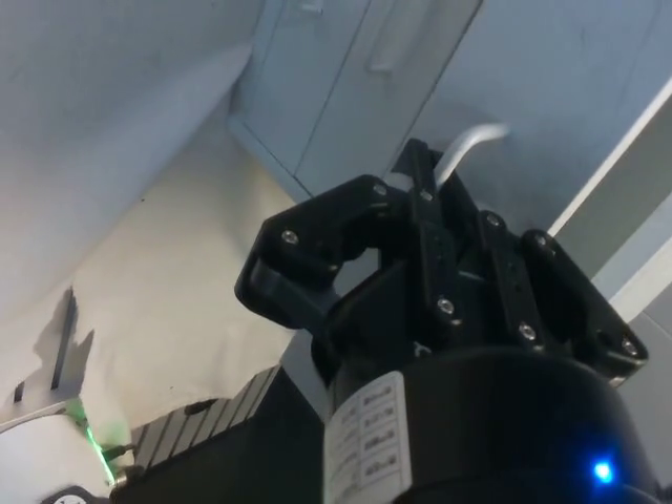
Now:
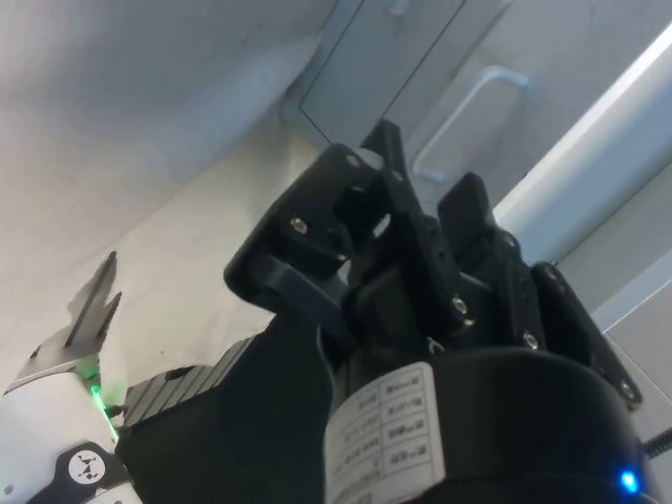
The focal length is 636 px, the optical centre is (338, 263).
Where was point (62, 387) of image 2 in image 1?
[50, 430]
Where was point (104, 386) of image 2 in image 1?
[96, 427]
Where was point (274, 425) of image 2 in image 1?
[310, 457]
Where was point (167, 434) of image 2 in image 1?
[200, 469]
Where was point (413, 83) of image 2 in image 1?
[339, 83]
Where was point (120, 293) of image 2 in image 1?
[92, 332]
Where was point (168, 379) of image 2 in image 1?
[189, 414]
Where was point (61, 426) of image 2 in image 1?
[45, 471]
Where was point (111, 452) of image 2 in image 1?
[102, 495]
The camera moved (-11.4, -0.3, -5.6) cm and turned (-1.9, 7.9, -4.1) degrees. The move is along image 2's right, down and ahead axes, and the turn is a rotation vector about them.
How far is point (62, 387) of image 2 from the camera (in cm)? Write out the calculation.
In image 1: (50, 430)
Lens distortion: small
With the camera's turn undone = (50, 430) rotated by (1.9, -7.9, 4.1) degrees = (-72, 394)
Shift in x = -72 - 62 = -134 px
Pixels from centre = -72 - 338 = -410 px
Depth = (focal length × move right - pixels from centre × move ahead) / shift = (636 × (-11.4) - (-410) × (-5.6)) / (-134) = (-7250.4 - 2296) / (-134) = -9546.4 / (-134) = 71.2 cm
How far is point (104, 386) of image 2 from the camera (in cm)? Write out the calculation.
In image 1: (96, 427)
Lens distortion: small
With the camera's turn undone = (96, 427) rotated by (1.9, -7.9, 4.1) degrees = (-20, 393)
Shift in x = -20 - 104 = -124 px
Pixels from centre = -20 - 338 = -358 px
Depth = (focal length × move right - pixels from centre × move ahead) / shift = (636 × (-11.4) - (-358) × (-5.6)) / (-124) = (-7250.4 - 2004.8) / (-124) = -9255.2 / (-124) = 74.6 cm
